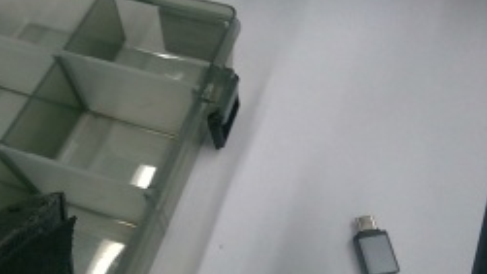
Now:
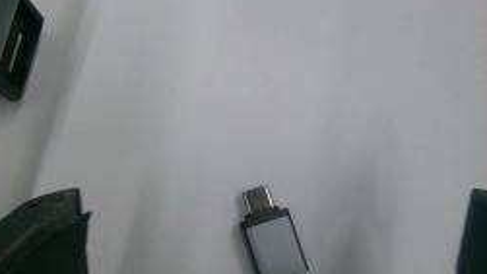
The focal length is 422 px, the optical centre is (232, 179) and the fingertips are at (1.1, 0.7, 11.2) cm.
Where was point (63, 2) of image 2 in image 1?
[248, 97]
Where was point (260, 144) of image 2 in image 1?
[368, 191]
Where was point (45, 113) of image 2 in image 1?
[232, 160]
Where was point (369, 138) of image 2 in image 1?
[441, 195]
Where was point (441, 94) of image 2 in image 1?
out of view
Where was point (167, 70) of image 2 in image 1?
[309, 143]
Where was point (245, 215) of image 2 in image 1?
[357, 232]
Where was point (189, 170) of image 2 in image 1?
[321, 202]
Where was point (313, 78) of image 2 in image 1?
[403, 155]
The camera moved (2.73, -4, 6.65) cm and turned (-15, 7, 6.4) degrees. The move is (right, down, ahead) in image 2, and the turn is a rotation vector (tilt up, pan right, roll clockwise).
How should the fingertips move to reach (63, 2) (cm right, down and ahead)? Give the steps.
Same point in image 1: (248, 97)
Lens distortion: small
With the camera's turn undone = (248, 97) rotated by (15, -7, -6.4) degrees = (178, -26)
Shift in x = 178 - 63 = 115 px
Pixels from centre = 178 - 232 = -54 px
Depth = (focal length * move right - pixels from centre * move ahead) / shift = (422 * 2.73 - (-54) * 6.65) / 115 = (1152.06 - (-359.1)) / 115 = 1511.16 / 115 = 13.1 cm
Right of the camera = (x - centre x) * depth / focal length = (63 - 232) * 13.1 / 422 = -5.2 cm
Down from the camera = (y - centre y) * depth / focal length = (2 - 179) * 13.1 / 422 = -5.5 cm
From the fingertips = (right, down, depth) - fingertips = (-5.2, -5.5, 13.1) - (1.1, 0.7, 11.2) = (-6.3, -6.2, 1.9) cm
Between the fingers? no
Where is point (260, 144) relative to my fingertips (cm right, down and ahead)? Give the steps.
Same point in image 1: (368, 191)
Lens distortion: small
With the camera's turn undone = (368, 191) rotated by (15, -7, -6.4) degrees = (310, 68)
Shift in y = 68 - 144 = -76 px
Pixels from centre = 68 - 179 = -111 px
Depth = (focal length * move down - pixels from centre * move ahead) / shift = (422 * (-4) - (-111) * 6.65) / (-76) = (-1688 - (-738.15)) / (-76) = -949.85 / (-76) = 12.5 cm
Right of the camera = (x - centre x) * depth / focal length = (260 - 232) * 12.5 / 422 = 0.8 cm
Down from the camera = (y - centre y) * depth / focal length = (144 - 179) * 12.5 / 422 = -1.0 cm
From the fingertips = (right, down, depth) - fingertips = (0.8, -1.0, 12.5) - (1.1, 0.7, 11.2) = (-0.3, -1.7, 1.3) cm
Between the fingers? no
